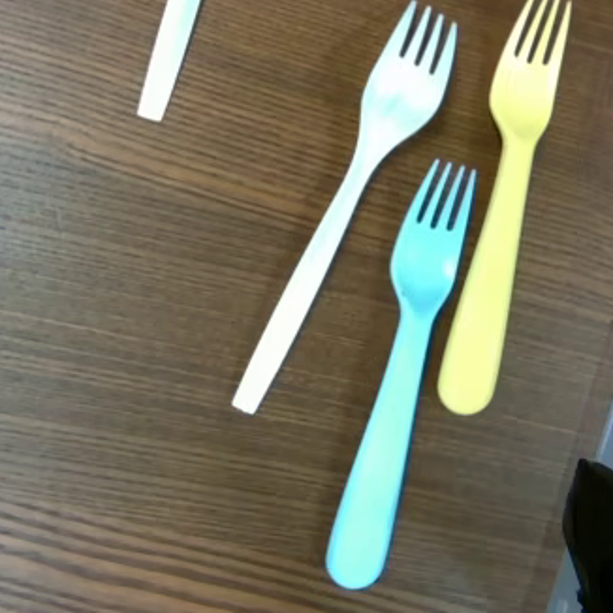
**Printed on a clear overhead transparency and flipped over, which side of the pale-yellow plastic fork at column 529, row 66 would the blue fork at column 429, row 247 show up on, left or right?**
right

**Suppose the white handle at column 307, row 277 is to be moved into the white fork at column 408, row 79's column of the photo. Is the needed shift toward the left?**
no

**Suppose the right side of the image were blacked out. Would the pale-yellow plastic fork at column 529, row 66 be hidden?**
yes

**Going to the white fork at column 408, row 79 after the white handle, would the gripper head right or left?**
right

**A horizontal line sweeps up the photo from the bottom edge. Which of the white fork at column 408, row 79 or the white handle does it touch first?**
the white handle

